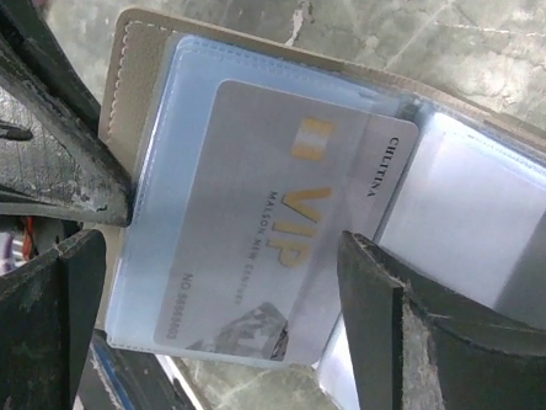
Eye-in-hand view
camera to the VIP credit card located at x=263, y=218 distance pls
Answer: approximately 5.7 inches
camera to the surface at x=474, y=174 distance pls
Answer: approximately 4.9 inches
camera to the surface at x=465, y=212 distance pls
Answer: approximately 5.0 inches
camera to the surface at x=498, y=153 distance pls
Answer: approximately 4.7 inches
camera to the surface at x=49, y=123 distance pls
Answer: approximately 5.4 inches
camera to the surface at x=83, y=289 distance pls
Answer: approximately 5.2 inches
